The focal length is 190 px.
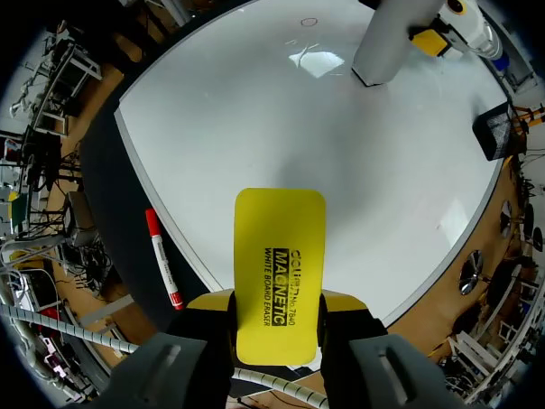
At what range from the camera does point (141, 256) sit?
0.764 ft

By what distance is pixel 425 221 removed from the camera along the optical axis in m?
0.18

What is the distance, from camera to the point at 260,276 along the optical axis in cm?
8.7

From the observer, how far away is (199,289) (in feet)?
0.72

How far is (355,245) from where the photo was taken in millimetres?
193

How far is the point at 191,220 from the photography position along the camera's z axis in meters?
0.22

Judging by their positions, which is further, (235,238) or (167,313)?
(167,313)

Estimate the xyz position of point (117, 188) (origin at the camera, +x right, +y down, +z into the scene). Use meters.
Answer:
(-0.260, -0.029, 0.240)

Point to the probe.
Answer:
[393, 29]

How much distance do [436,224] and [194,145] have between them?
0.33m

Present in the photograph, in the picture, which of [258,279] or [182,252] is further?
[182,252]

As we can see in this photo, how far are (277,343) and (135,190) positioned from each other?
10.89 inches

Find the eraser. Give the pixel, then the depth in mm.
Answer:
(279,274), 87 mm

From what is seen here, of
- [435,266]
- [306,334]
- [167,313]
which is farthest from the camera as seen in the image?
[167,313]

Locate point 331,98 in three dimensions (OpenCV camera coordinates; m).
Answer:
(0.071, -0.130, 0.199)

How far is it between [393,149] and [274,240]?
19.5cm

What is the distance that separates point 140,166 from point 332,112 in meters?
0.28

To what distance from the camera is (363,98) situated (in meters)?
0.19

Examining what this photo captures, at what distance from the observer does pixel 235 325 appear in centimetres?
8.1
